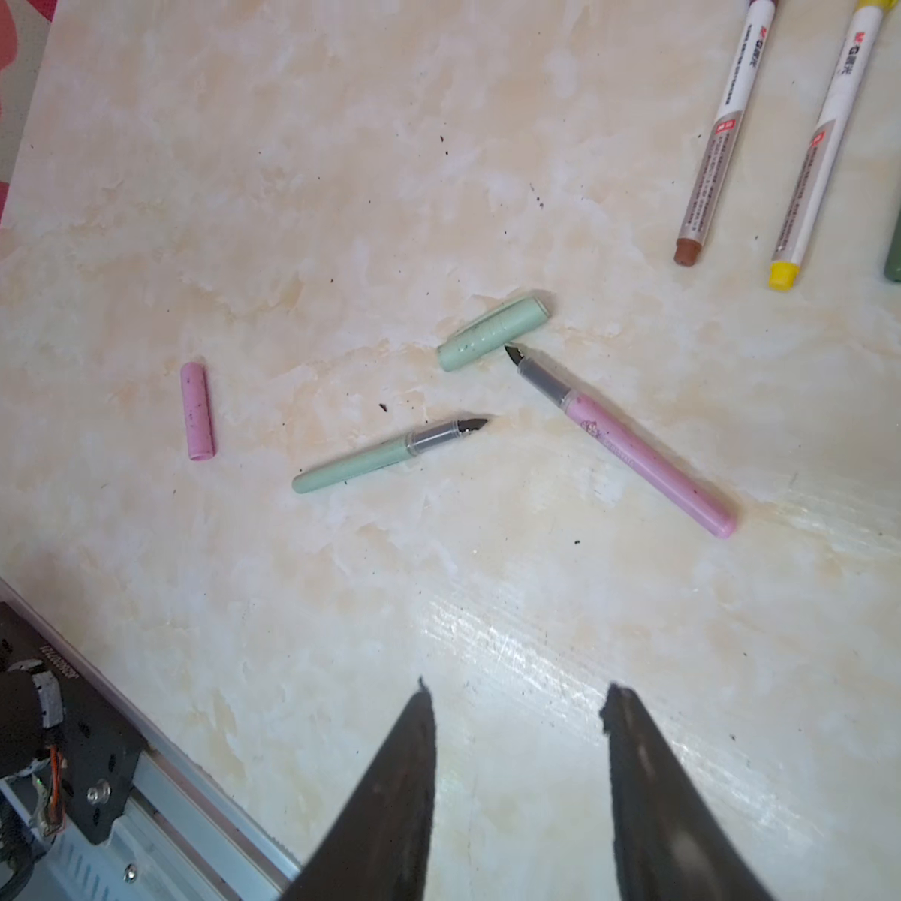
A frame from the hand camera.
Which side border of the image, left or right, has more space between it and the pink pen at pixel (634,453)? Left
Which arrow key, right or left, moves a cursor on this image from the pink cap at pixel (199,411) toward the pale green pen at pixel (384,456)? Right
Passing an item from the spot of the pink cap at pixel (199,411) to the spot of the pale green pen at pixel (384,456), which image direction does it move: left or right? Right
Is it correct to say that the pink cap at pixel (199,411) sits nearer to the camera than the pink pen at pixel (634,453)? No
Which vertical edge of the frame is not the closest one to the pink pen at pixel (634,453), left or right? Left
